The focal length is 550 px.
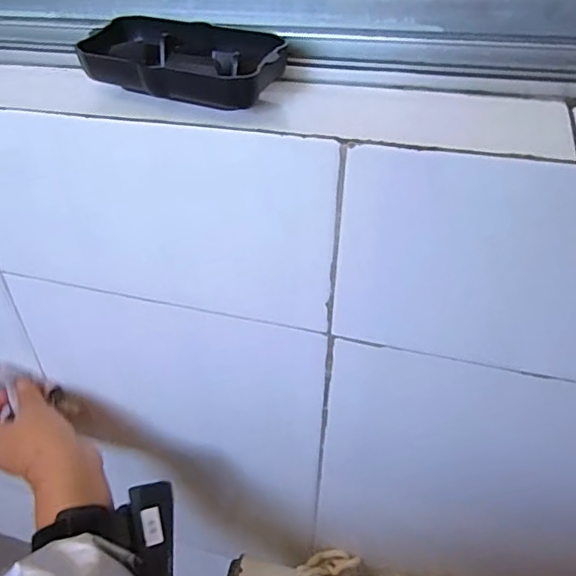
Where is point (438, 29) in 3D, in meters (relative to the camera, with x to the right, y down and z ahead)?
(0.081, -0.143, 0.309)

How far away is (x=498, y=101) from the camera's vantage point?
0.283 m

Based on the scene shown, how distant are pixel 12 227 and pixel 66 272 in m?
0.049

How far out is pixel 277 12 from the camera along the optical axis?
12.53 inches

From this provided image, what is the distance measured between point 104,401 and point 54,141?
254 mm

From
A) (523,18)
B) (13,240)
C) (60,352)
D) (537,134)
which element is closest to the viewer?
(537,134)

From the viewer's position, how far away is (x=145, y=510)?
403 mm

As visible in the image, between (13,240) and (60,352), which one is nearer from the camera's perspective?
(13,240)

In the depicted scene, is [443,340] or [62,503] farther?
[62,503]

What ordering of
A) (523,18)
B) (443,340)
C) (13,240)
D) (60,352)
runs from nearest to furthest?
(523,18)
(443,340)
(13,240)
(60,352)

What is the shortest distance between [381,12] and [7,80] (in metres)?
0.227

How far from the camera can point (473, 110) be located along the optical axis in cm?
28.1

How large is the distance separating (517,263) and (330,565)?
1.232 ft

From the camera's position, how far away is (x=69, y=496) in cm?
39.1

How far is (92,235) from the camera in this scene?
36.4 cm

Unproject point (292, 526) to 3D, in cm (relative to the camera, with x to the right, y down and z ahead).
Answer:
(0.2, 22.9, 54.5)

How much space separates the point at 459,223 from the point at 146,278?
204 mm

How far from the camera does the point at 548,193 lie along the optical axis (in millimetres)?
261

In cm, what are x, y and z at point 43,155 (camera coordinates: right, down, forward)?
(-15.4, -8.3, 32.9)

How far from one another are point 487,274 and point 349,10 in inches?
6.52

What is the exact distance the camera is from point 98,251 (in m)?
0.370

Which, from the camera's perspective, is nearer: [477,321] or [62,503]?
[477,321]

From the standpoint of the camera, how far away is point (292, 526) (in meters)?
0.545
